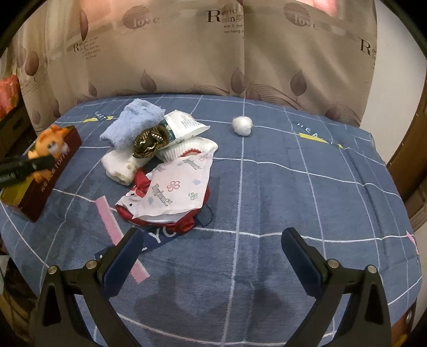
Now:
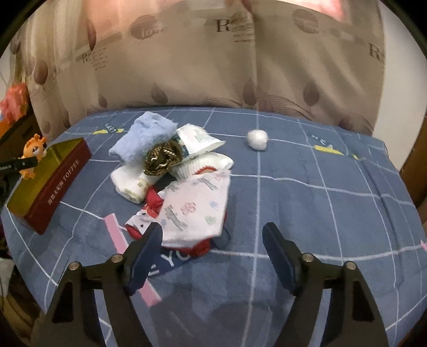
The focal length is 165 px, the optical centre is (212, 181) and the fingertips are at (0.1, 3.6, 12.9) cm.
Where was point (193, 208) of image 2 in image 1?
[178, 185]
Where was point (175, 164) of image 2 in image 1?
[162, 147]
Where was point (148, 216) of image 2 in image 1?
[136, 196]
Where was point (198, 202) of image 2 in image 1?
[183, 180]
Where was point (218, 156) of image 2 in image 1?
[204, 140]
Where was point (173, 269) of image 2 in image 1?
[160, 246]
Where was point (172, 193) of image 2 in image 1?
[159, 173]
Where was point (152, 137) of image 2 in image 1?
[141, 122]
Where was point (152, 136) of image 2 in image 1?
[141, 121]
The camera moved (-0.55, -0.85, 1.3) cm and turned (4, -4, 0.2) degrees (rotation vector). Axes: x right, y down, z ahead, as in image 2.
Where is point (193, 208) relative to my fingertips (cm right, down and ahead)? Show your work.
Same point in image 1: (178, 185)
Lens distortion: small
With the camera's turn undone = (178, 185) rotated by (-4, 4, -0.2) degrees = (190, 197)
Shift in y = 197 − 208 = -11 px
Pixels from centre = 197 − 181 = 16 px
Depth = (focal length × move down − pixels from centre × move ahead) ÷ shift = (165 × (-0.85) − 16 × 1.3) ÷ (-11) = (-140.25 − 20.8) ÷ (-11) = -161.05 ÷ (-11) = 14.6 cm
Right of the camera = (x − centre x) × depth ÷ focal length = (193 − 212) × 14.6 ÷ 165 = -1.7 cm
Down from the camera = (y − centre y) × depth ÷ focal length = (208 − 181) × 14.6 ÷ 165 = 2.4 cm
Offset = (right, down, depth) − fingertips = (-1.7, 2.4, 14.6) − (0.1, 3.6, 12.9) = (-1.8, -1.2, 1.7) cm
Between the fingers? no
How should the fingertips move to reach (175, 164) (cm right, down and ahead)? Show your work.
Same point in image 1: (162, 147)
Lens distortion: small
With the camera's turn undone = (162, 147) rotated by (-4, 4, -0.2) degrees = (175, 160)
Shift in y = 160 − 164 = -4 px, too small to triangulate
Estimated depth ≈ 19.3 cm
Right of the camera ≈ -4.5 cm
Down from the camera ≈ -2.0 cm
Offset = (right, down, depth) − fingertips = (-4.5, -2.0, 19.3) − (0.1, 3.6, 12.9) = (-4.6, -5.6, 6.4) cm
Between the fingers? no
